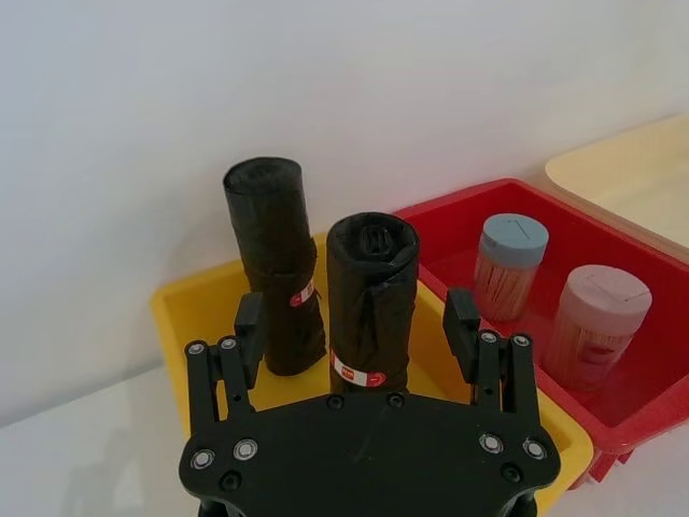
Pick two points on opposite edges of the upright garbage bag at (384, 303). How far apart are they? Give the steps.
True span ≈ 4.1 cm
Endpoints: (328, 303), (415, 303)
Span in pixels = 415 - 328 = 87 px
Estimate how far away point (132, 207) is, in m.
0.271
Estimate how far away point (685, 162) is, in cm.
56.9
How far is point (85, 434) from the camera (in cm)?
29.3
